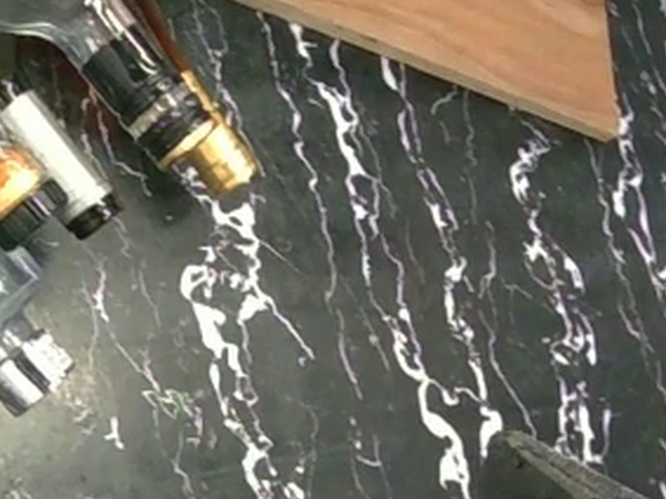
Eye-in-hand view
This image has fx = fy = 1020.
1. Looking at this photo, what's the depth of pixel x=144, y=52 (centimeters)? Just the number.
37.7
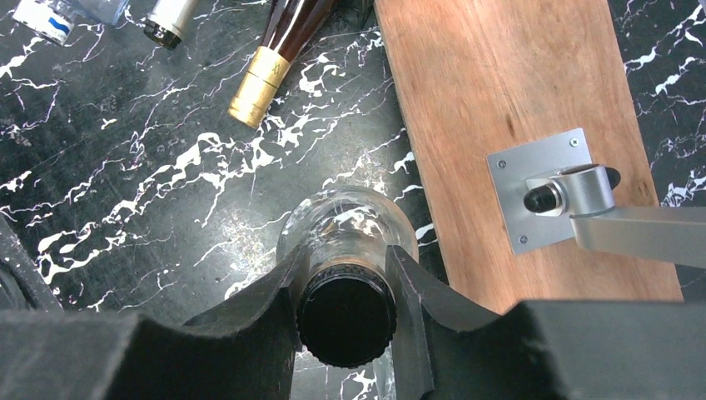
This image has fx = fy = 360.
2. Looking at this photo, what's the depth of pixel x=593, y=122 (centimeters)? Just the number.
35.1
